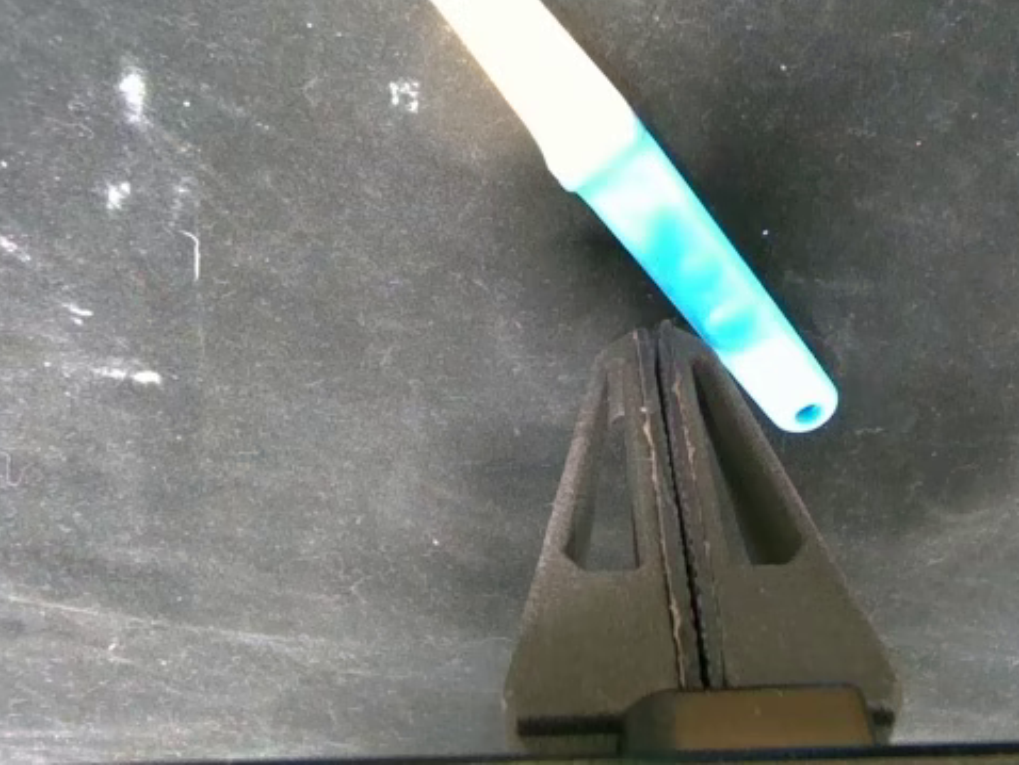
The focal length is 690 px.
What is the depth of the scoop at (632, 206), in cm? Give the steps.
Physical size ≈ 1.4 cm
Edges: (606, 227), (678, 172)
Size in pixels = sqrt((678 - 606)^2 + (227 - 172)^2) = 91 px
Depth = focal length * physical size / size in pixels = 690 * 1.4 / 91 = 10.6 cm
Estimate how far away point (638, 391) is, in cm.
11.0
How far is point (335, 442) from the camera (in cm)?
13.9
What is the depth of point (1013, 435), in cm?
14.2
